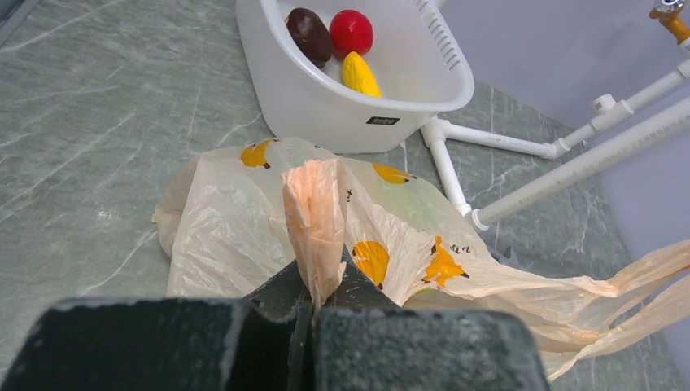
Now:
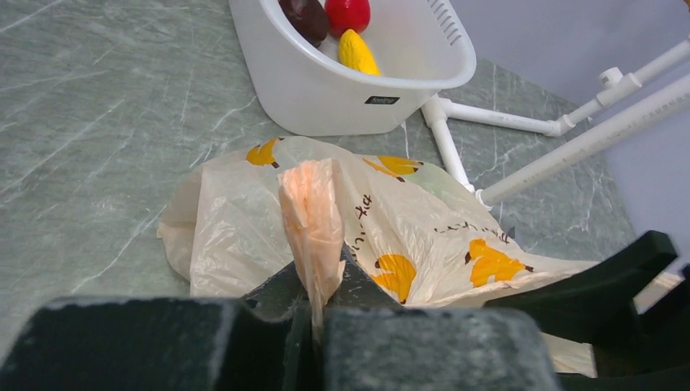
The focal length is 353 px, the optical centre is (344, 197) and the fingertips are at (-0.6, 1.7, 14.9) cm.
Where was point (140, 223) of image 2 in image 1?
[144, 234]
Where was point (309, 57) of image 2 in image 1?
[313, 78]
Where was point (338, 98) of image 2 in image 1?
[340, 117]
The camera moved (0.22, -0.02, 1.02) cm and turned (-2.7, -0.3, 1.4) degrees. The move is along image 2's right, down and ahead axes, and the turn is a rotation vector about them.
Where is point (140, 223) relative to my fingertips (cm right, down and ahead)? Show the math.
Same point in image 1: (144, 234)
Lens distortion: small
With the camera's turn undone = (144, 234) rotated by (2.7, 0.3, -1.4) degrees = (148, 222)
Disparity in x = 148 - 140 = 8 px, too small to triangulate
Depth ~ 32.9 cm
Right of the camera ~ -19.2 cm
Down from the camera ~ 2.4 cm
Offset = (right, down, depth) - fingertips = (-19.2, 2.4, 32.9) - (-0.6, 1.7, 14.9) = (-18.6, 0.7, 18.0) cm
If I closed now, would that point be between the fingertips? no
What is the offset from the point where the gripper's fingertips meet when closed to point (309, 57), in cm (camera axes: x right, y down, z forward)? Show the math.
Same point in image 1: (313, 78)
Lens distortion: small
With the camera's turn undone = (313, 78) rotated by (2.7, 0.3, -1.4) degrees = (311, 60)
Disparity in y = 60 - 57 = 3 px, too small to triangulate
Depth ~ 31.6 cm
Right of the camera = (x - centre x) * depth / focal length = (309 - 344) * 31.6 / 353 = -3.1 cm
Down from the camera = (y - centre y) * depth / focal length = (57 - 197) * 31.6 / 353 = -12.5 cm
Offset = (right, down, depth) - fingertips = (-3.1, -12.5, 31.6) - (-0.6, 1.7, 14.9) = (-2.5, -14.2, 16.7) cm
If I closed now, would that point be between the fingertips? no
